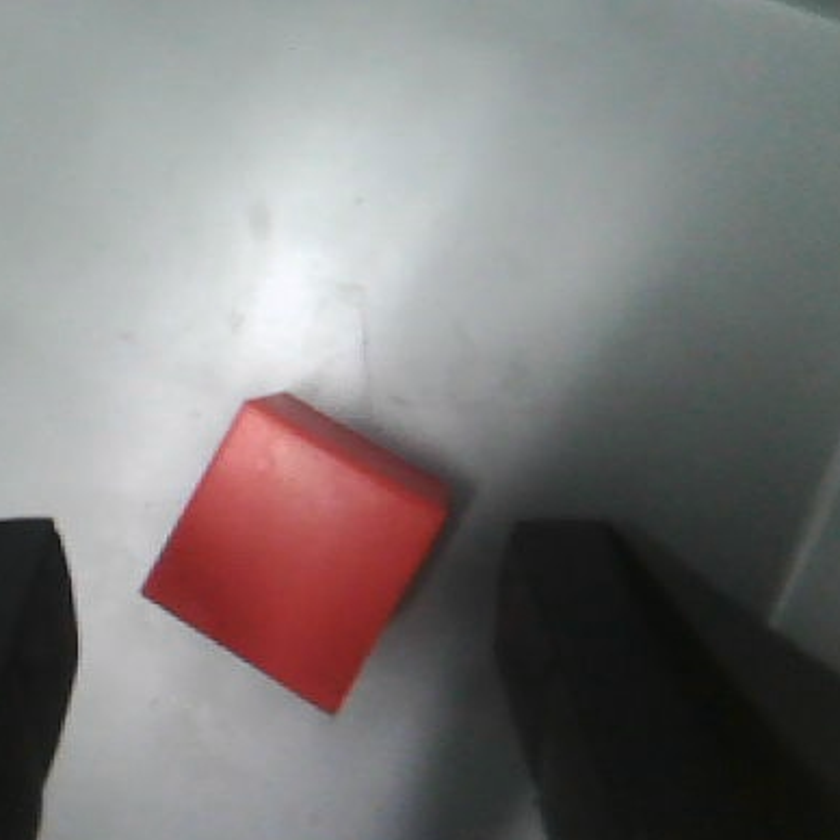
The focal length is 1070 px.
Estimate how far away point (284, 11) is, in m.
0.197
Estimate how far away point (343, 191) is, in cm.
19.4
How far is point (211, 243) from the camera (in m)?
0.199
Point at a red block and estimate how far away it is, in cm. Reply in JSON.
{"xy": [302, 548], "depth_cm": 16.2}
